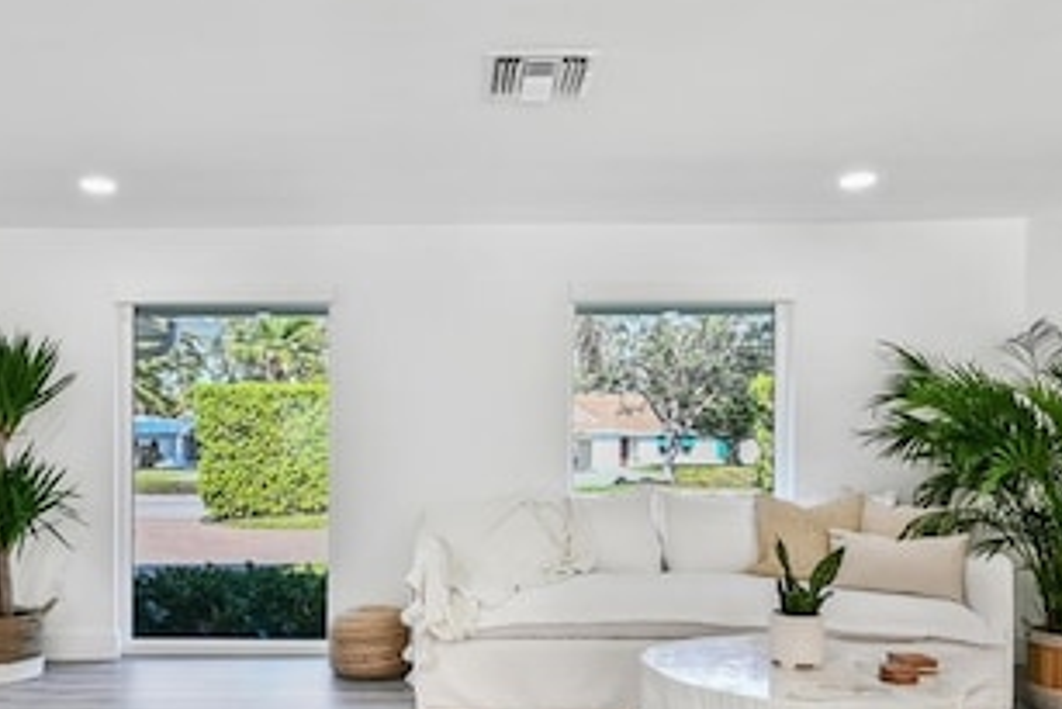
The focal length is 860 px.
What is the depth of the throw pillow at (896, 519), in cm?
413.7
